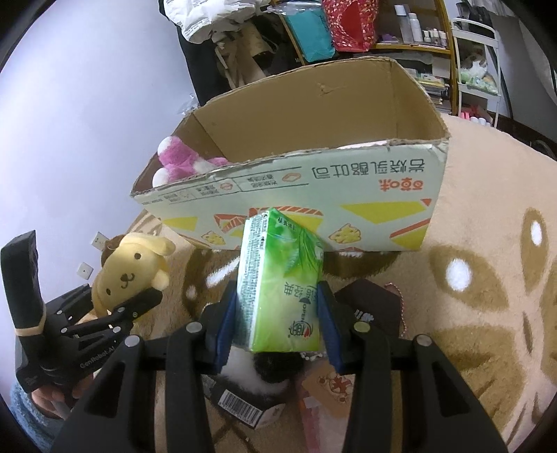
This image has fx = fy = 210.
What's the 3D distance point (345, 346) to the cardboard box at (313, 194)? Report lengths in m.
Somewhere around 0.081 metres.

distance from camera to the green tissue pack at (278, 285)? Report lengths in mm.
The camera is 106 millimetres from the green tissue pack at (278, 285).

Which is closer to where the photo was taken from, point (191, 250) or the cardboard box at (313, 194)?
Looks like the cardboard box at (313, 194).

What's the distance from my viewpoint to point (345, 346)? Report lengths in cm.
Roughly 7.0 centimetres from the viewpoint.

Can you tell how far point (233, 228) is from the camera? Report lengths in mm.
It's roughly 179 millimetres from the lens.

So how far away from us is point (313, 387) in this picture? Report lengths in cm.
Maybe 11.1 centimetres.

